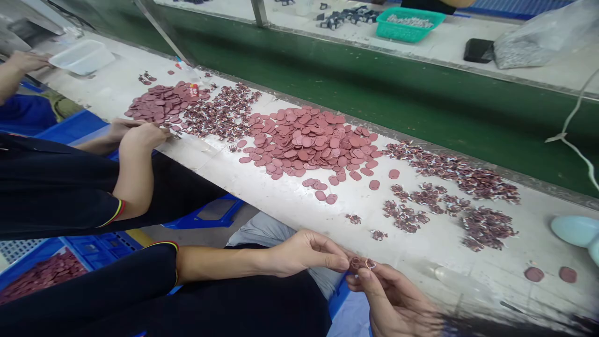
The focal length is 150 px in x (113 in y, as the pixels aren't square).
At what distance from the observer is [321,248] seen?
0.852ft

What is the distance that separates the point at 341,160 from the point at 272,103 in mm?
339

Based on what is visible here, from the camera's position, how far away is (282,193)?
372mm

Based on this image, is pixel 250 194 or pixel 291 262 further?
pixel 250 194

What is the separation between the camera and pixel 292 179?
38.5 cm

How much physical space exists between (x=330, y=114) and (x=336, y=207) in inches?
13.99

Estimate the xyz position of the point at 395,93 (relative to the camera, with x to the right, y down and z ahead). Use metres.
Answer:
(0.317, -0.328, 0.463)

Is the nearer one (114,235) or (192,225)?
(192,225)

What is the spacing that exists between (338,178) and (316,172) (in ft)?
0.191

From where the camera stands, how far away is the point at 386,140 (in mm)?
402

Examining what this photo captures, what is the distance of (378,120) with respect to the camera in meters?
0.438

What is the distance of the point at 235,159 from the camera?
418 mm

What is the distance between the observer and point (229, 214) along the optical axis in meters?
0.964

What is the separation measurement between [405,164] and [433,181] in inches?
3.12

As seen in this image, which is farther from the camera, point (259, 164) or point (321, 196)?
point (259, 164)

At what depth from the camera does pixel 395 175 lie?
36.9 cm

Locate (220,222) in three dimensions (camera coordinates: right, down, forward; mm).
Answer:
(-485, 437, 955)

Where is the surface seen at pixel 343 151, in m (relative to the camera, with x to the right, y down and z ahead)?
(0.125, -0.068, 0.376)

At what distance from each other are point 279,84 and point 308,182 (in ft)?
1.562

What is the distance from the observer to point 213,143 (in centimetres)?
44.4

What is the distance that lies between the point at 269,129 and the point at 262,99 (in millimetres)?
162

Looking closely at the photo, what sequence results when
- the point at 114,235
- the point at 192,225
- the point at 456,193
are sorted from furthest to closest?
the point at 114,235 → the point at 192,225 → the point at 456,193

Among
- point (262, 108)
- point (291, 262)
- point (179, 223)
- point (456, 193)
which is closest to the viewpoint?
point (291, 262)
